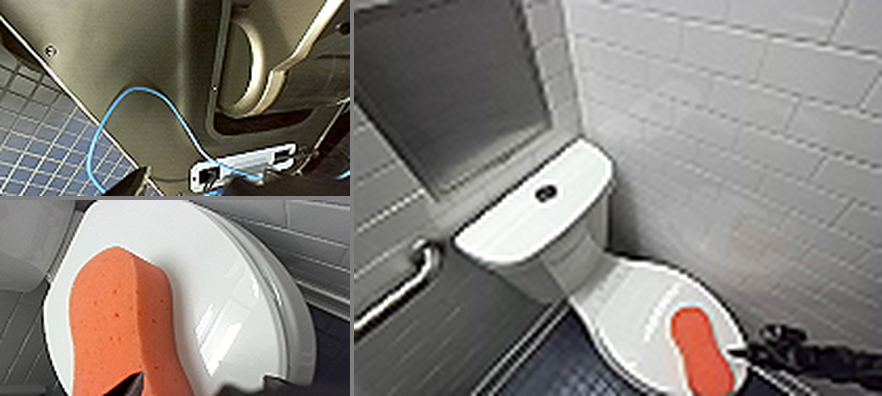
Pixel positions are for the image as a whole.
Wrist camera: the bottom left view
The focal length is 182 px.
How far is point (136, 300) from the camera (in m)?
0.17
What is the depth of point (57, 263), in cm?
51.1
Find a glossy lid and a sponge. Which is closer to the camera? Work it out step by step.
Glossy lid: pixel (219, 278), depth: about 19.3 cm
Sponge: pixel (119, 330), depth: about 17.0 cm
Depths: 17.0 < 19.3
Closer: sponge
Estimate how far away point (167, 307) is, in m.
0.21
